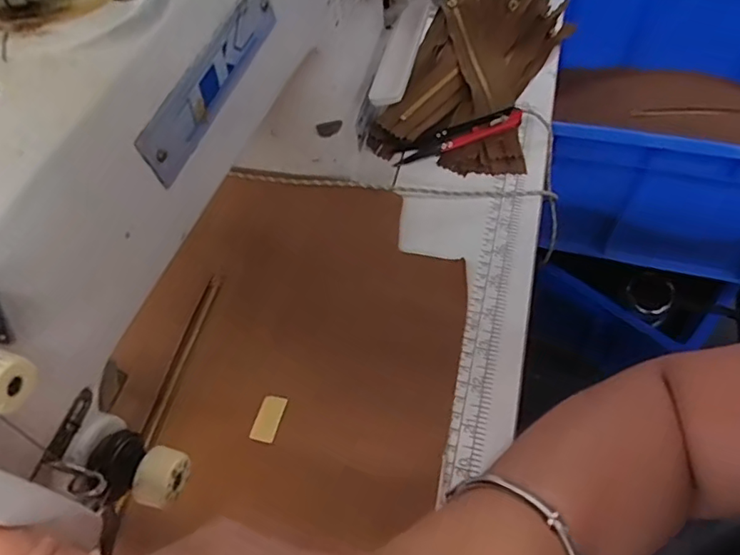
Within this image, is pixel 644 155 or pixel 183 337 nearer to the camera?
pixel 183 337

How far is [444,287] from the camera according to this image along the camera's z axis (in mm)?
380

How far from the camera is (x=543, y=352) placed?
42.82 inches

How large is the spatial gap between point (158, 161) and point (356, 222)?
201 mm

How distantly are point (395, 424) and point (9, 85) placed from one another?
0.248 meters

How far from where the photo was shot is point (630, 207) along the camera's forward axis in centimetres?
60.9

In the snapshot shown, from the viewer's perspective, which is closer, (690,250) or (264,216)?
(264,216)

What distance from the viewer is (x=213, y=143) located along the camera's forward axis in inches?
9.40

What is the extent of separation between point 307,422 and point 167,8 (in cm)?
22.9

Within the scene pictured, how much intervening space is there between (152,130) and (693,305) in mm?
830

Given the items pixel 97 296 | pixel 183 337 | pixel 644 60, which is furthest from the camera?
pixel 644 60

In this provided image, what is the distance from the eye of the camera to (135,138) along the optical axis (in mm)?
197

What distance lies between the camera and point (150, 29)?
0.198 metres

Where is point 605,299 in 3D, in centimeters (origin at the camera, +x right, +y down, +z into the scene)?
(33.8, 3.1, 80.7)

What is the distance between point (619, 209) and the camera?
2.023ft

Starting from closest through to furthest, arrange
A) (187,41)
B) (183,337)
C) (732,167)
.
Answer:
(187,41) < (183,337) < (732,167)

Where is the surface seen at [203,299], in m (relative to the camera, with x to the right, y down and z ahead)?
(-0.112, 0.015, 0.384)

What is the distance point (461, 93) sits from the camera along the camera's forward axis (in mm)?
468

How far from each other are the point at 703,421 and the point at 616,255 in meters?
0.436

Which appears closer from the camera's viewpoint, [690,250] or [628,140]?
[628,140]

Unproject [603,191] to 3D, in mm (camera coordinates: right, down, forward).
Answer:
(250, -92, 602)

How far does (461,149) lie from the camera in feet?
1.435

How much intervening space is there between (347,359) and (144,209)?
18.2 centimetres
